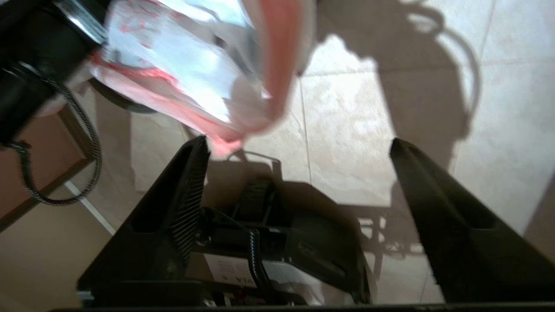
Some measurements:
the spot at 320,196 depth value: 709mm.
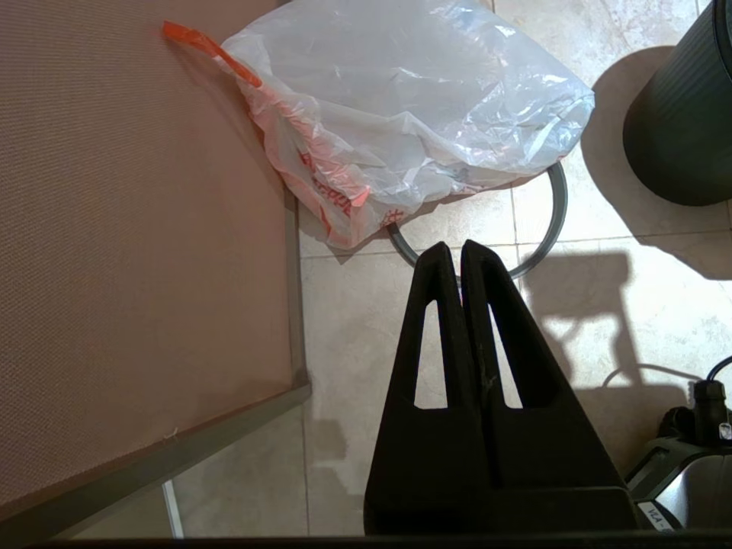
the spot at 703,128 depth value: 482mm.
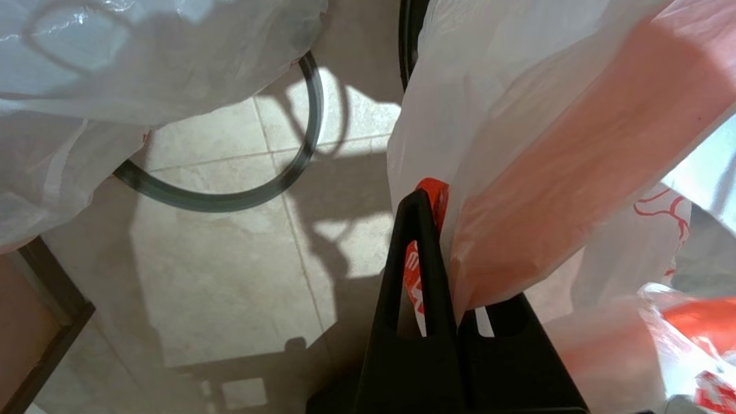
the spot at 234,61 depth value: 402mm.
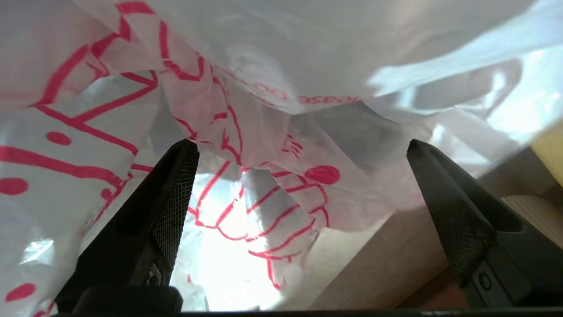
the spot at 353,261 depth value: 812mm.
